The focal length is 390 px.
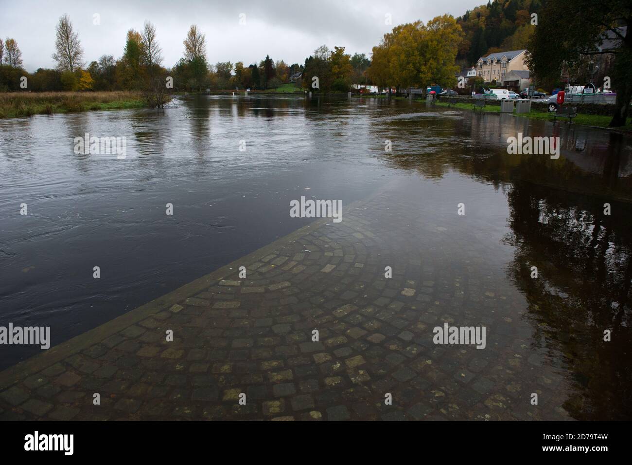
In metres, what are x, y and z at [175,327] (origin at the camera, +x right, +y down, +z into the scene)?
(-1.40, 0.95, 3.86)

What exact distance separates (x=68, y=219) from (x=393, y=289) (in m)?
5.86

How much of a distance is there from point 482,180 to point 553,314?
639 centimetres

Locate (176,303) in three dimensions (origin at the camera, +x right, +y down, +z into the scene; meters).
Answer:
(-1.55, 0.79, 4.30)

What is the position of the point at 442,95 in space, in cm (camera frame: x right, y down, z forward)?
(1897, -2046, 5769)

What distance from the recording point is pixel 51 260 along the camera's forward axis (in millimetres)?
5305

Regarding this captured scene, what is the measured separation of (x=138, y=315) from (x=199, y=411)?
1.63m

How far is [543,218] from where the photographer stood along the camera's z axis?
7.16 meters

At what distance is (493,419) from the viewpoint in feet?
9.33

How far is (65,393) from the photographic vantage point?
303 centimetres

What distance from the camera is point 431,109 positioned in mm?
40594

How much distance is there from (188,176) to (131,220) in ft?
11.7

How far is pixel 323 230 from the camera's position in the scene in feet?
21.2

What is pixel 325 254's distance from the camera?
217 inches

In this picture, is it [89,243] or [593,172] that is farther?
[593,172]

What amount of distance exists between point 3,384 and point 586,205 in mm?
9674

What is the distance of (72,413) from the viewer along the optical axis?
2.84 m

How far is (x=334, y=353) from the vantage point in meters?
3.51

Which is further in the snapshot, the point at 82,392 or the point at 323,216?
the point at 323,216

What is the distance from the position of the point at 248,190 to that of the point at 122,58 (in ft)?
279
